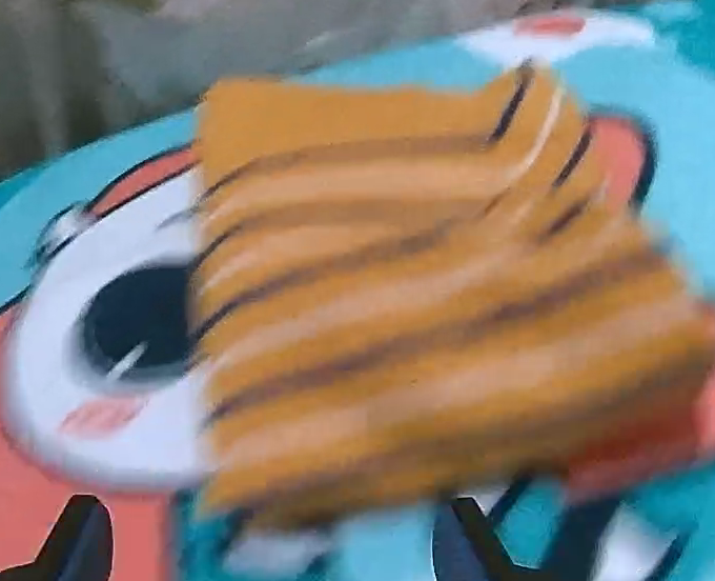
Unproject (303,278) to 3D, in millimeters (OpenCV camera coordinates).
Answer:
(-23, -5, 270)

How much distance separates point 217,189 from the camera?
1.077 ft

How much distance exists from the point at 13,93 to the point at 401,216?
434 mm

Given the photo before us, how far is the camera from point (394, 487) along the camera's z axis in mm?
245

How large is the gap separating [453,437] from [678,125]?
27.5 centimetres

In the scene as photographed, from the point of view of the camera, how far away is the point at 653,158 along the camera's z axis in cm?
36.2

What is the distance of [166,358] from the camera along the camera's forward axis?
0.340 m

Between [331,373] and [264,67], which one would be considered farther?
[264,67]

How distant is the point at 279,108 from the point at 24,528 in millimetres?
275

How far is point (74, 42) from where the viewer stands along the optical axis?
19.47 inches

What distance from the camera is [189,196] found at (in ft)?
1.435

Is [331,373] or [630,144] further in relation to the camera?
[630,144]

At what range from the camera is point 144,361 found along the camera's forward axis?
341mm

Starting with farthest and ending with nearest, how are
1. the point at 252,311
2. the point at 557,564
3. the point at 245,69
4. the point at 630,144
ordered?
1. the point at 245,69
2. the point at 630,144
3. the point at 252,311
4. the point at 557,564

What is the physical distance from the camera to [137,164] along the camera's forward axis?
479mm

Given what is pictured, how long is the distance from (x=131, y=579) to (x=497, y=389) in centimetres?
17.8

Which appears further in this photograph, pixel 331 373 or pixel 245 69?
pixel 245 69

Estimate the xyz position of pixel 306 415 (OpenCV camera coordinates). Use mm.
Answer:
(-20, 49, 250)

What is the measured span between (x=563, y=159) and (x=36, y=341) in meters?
0.325

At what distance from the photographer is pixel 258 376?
259 mm

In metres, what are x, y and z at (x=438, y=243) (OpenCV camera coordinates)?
(0.034, -0.019, 0.265)

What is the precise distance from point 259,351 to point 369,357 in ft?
0.155

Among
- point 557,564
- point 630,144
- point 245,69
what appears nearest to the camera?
point 557,564
